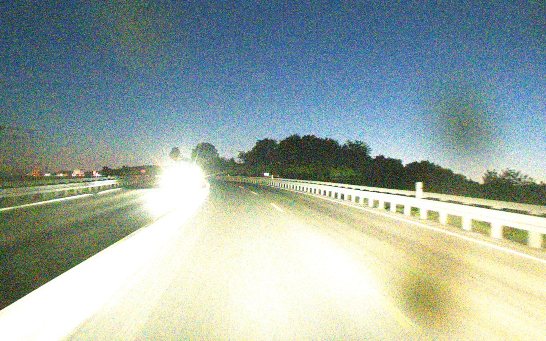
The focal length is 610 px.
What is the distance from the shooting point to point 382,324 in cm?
628

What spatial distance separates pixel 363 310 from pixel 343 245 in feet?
19.7

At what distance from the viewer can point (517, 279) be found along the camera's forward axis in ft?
29.6

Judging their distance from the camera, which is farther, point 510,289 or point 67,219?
point 67,219

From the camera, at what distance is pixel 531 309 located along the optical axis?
22.9 ft

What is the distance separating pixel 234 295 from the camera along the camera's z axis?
7518 mm

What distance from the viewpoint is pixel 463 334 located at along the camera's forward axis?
5.91 m

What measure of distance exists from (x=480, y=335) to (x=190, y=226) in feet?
38.7

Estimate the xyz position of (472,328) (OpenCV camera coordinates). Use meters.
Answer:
(1.99, 1.50, 6.14)

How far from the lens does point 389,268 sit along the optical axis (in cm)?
982

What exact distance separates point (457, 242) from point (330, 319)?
312 inches

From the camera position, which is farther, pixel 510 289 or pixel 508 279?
pixel 508 279

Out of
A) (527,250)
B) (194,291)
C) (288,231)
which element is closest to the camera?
(194,291)

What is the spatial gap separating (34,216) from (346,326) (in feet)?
51.0

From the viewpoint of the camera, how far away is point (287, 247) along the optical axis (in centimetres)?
1238

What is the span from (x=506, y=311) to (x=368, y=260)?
393 cm

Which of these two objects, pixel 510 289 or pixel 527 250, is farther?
pixel 527 250

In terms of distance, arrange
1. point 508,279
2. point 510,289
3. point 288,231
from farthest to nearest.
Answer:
point 288,231 > point 508,279 > point 510,289

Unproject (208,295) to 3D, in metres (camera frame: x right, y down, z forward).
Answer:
(-0.80, 1.47, 7.54)

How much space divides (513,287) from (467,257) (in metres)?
2.90

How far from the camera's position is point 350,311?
684 centimetres

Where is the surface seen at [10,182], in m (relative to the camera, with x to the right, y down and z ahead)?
(-10.12, 0.43, 23.42)

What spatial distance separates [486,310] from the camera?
6922 millimetres
